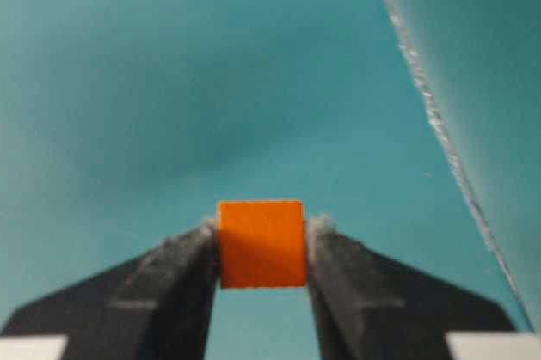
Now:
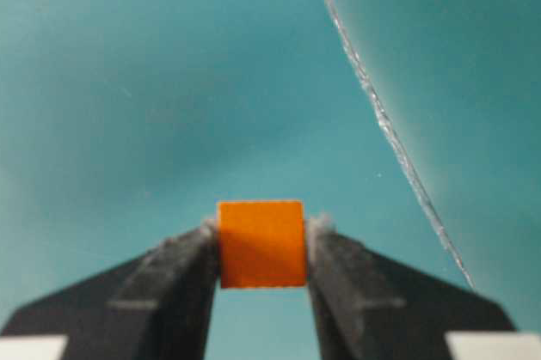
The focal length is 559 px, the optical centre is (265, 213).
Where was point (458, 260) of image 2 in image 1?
[502, 262]
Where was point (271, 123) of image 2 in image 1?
[324, 115]
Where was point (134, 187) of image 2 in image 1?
[186, 171]
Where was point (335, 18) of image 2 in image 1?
[393, 14]
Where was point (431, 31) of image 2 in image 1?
[487, 32]
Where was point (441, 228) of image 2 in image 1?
[487, 229]
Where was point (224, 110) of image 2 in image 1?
[278, 99]
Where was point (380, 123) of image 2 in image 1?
[432, 121]
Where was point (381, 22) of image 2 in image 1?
[438, 21]
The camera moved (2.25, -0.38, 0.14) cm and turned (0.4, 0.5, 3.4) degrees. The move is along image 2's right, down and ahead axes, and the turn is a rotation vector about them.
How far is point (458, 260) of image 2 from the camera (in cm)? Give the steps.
Match in image 1: (502, 262)
Lens distortion: small
With the camera's turn undone = (502, 262) rotated by (-0.4, -0.5, -3.4) degrees = (499, 252)
Shift in x = 499 - 458 = 41 px
Pixels from centre = 499 - 265 = 234 px
Depth = (focal length * move right - pixels from centre * move ahead) / shift = (559 * 2.25 - 234 * 0.14) / 41 = (1257.75 - 32.76) / 41 = 1224.99 / 41 = 29.9 cm
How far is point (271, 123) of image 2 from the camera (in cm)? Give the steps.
Match in image 1: (324, 115)
Lens distortion: small
With the camera's turn undone = (324, 115) rotated by (-0.4, -0.5, -3.4) degrees = (313, 116)
Shift in x = 313 - 271 = 42 px
Pixels from centre = 313 - 265 = 48 px
Depth = (focal length * move right - pixels from centre * move ahead) / shift = (559 * 2.25 - 48 * 0.14) / 42 = (1257.75 - 6.72) / 42 = 1251.03 / 42 = 29.8 cm
